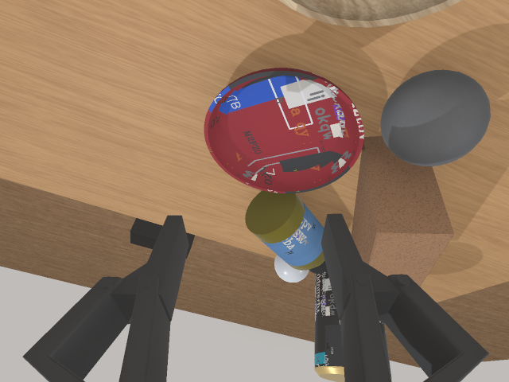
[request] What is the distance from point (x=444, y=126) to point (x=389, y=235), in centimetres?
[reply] 5.8
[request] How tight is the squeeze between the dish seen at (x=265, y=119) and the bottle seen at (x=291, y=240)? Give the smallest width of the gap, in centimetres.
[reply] 0.6
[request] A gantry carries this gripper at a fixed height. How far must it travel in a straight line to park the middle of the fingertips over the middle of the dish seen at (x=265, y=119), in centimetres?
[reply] 0.8
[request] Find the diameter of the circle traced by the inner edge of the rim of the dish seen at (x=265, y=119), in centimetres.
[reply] 9.6
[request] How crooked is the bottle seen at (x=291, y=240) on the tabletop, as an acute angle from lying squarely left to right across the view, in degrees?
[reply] 56
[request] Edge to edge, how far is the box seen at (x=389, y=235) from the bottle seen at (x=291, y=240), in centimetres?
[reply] 1.8
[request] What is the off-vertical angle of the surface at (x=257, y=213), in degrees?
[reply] 0
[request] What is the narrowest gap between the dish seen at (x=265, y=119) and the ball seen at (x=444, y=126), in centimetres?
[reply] 0.9
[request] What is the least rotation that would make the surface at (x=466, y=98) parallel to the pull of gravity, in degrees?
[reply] 27
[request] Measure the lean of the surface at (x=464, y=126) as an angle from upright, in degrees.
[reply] 55
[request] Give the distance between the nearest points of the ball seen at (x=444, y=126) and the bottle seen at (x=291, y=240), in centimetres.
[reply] 8.0
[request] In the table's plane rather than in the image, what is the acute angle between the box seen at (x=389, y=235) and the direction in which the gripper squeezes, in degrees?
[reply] 80
